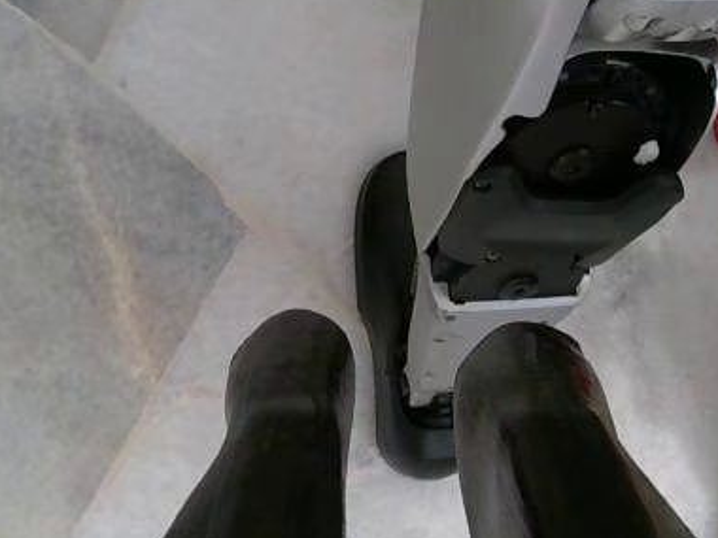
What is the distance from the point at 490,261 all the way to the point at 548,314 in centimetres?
5.2

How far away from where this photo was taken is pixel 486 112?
0.634 feet

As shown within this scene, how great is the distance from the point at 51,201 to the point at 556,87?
0.370 meters

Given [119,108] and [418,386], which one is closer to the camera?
[418,386]

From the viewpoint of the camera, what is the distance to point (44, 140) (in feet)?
1.568

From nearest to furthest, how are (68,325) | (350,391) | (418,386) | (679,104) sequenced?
(350,391) → (679,104) → (418,386) → (68,325)

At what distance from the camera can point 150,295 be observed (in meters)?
0.479

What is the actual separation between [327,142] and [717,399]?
0.320 meters

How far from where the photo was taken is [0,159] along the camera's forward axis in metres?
0.474

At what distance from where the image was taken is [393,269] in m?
0.472

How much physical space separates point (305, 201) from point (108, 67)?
0.147 m

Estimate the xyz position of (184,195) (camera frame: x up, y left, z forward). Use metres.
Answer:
(0.046, 0.109, 0.486)

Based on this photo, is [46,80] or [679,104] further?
[46,80]

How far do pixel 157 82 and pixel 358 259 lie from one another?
167mm

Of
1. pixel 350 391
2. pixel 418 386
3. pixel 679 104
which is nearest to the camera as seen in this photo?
pixel 350 391

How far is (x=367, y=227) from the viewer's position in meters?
0.482

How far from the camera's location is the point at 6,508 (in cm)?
45.7

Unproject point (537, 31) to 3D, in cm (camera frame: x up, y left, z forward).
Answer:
(5.0, -3.8, 16.8)

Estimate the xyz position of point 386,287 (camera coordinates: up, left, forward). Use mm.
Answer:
(-12, -17, 473)

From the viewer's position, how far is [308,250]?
493 millimetres

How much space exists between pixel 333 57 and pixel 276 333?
0.426 m

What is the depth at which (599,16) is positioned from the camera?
176mm

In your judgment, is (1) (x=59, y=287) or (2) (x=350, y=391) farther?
(1) (x=59, y=287)
